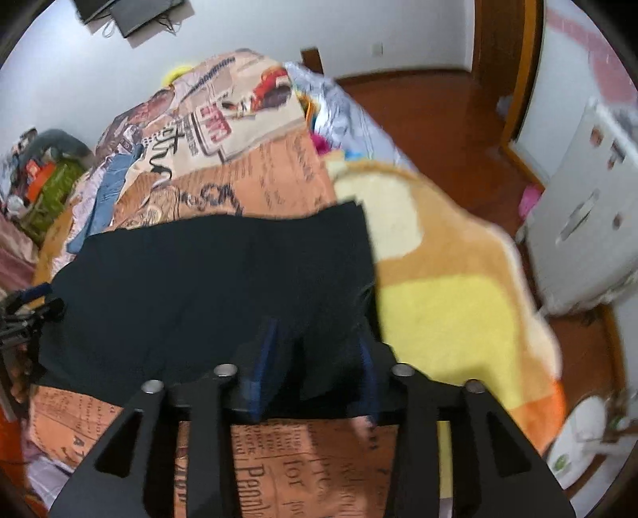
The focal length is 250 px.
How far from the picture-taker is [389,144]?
34.1 cm

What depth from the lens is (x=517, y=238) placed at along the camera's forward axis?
672mm

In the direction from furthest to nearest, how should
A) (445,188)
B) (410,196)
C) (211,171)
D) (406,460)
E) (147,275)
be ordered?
(445,188), (211,171), (410,196), (147,275), (406,460)

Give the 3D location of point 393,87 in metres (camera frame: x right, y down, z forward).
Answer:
(0.532, -1.157, 1.243)

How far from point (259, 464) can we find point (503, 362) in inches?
7.13

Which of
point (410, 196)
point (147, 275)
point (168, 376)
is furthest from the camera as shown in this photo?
point (410, 196)

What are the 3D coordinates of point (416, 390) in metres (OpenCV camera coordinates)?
(0.032, 0.039, 0.065)

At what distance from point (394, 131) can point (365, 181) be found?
104.3cm

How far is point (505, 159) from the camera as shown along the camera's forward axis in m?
0.842

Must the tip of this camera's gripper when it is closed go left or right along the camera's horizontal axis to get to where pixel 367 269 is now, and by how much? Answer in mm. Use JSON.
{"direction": "right", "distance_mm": 38}

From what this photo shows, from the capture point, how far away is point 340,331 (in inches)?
5.85

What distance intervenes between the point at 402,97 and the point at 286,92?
47.72 inches

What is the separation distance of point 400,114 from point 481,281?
4.257ft

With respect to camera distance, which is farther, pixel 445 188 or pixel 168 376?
pixel 445 188

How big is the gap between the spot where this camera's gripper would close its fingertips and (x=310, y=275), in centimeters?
5.7

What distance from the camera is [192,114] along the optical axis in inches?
15.37

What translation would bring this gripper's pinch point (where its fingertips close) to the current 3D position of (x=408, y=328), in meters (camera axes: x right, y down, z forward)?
(0.061, 0.005, 0.018)

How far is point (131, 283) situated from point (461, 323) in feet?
0.900

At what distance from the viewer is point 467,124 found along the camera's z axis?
0.984 meters

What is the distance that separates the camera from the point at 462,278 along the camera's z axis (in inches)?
6.06

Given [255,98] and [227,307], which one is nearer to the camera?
[227,307]

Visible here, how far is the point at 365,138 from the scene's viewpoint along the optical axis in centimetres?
33.3

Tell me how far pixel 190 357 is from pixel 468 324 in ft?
0.640

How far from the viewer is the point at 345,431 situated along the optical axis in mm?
139

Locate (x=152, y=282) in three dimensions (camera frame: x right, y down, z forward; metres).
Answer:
(-0.141, 0.016, 0.184)

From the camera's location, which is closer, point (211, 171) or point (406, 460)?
point (406, 460)

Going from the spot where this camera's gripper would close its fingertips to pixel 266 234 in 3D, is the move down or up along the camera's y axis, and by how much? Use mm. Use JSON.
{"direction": "up", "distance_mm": 62}
